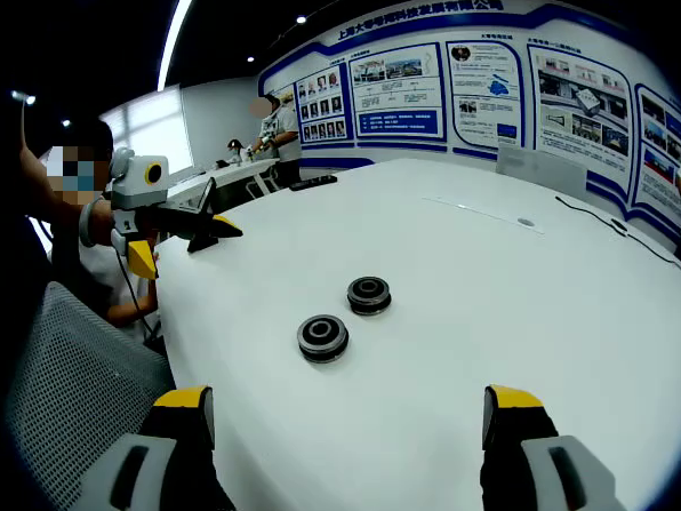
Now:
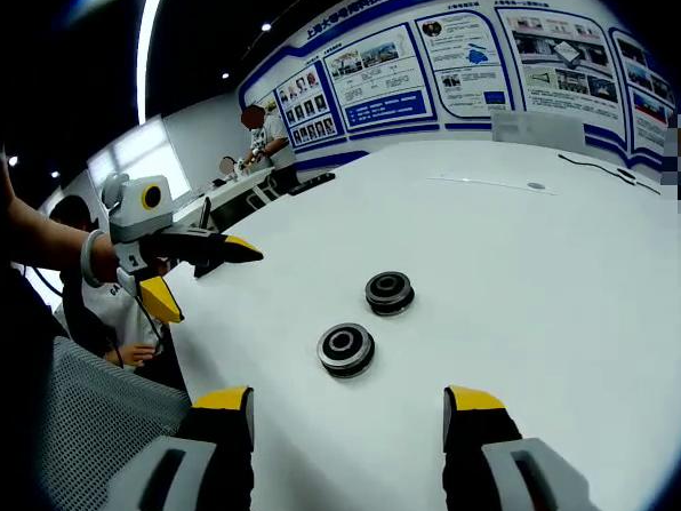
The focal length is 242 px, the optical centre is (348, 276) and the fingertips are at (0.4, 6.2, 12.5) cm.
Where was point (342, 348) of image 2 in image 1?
[319, 335]
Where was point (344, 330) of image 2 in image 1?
[324, 320]
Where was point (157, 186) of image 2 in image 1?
[159, 165]
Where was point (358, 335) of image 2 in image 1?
[335, 326]
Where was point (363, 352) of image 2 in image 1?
[338, 341]
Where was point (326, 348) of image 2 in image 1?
[305, 333]
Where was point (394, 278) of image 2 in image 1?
[376, 283]
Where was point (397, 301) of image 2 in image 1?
[375, 303]
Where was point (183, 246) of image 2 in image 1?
[174, 220]
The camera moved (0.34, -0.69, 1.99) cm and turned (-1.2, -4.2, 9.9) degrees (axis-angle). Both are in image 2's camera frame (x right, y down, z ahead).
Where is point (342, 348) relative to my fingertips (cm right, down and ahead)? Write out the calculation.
Match in image 1: (319, 335)
Lens distortion: small
Corrected for the turn = (319, 335) rotated by (1.2, 4.2, -9.9) degrees = (347, 332)
Shift in y = 332 - 348 = -16 px
Pixels from centre = 332 - 276 = 56 px
Depth = (focal length * move down - pixels from centre * move ahead) / shift = (242 * (-0.69) - 56 * 1.99) / (-16) = (-166.98 - 111.44) / (-16) = -278.42 / (-16) = 17.4 cm
Right of the camera = (x - centre x) * depth / focal length = (342 - 348) * 17.4 / 242 = -0.4 cm
Down from the camera = (y - centre y) * depth / focal length = (348 - 276) * 17.4 / 242 = 5.2 cm
From the fingertips = (right, down, depth) - fingertips = (-0.4, 5.2, 17.4) - (0.4, 6.2, 12.5) = (-0.8, -1.0, 4.9) cm
Between the fingers? no
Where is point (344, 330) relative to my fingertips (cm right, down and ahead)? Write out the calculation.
Match in image 1: (324, 320)
Lens distortion: small
Corrected for the turn = (324, 320) rotated by (1.2, 4.2, -9.9) degrees = (349, 317)
Shift in y = 317 - 330 = -13 px
Pixels from centre = 317 - 276 = 41 px
Depth = (focal length * move down - pixels from centre * move ahead) / shift = (242 * (-0.69) - 41 * 1.99) / (-13) = (-166.98 - 81.59) / (-13) = -248.57 / (-13) = 19.1 cm
Right of the camera = (x - centre x) * depth / focal length = (344 - 348) * 19.1 / 242 = -0.3 cm
Down from the camera = (y - centre y) * depth / focal length = (330 - 276) * 19.1 / 242 = 4.3 cm
From the fingertips = (right, down, depth) - fingertips = (-0.3, 4.3, 19.1) - (0.4, 6.2, 12.5) = (-0.7, -1.9, 6.6) cm
Between the fingers? no
